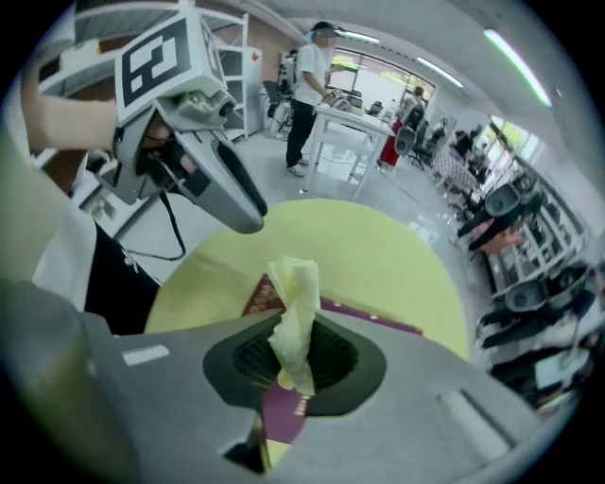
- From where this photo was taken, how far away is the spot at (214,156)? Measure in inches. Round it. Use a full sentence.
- In this image, the depth of the spot at (214,156) is roughly 3 in.
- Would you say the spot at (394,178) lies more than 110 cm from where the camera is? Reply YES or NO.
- YES.
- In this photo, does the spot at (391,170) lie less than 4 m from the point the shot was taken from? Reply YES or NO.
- YES.
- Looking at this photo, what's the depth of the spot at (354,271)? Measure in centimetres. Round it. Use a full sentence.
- Relative to the camera, the spot at (354,271) sits at a depth of 22 cm.
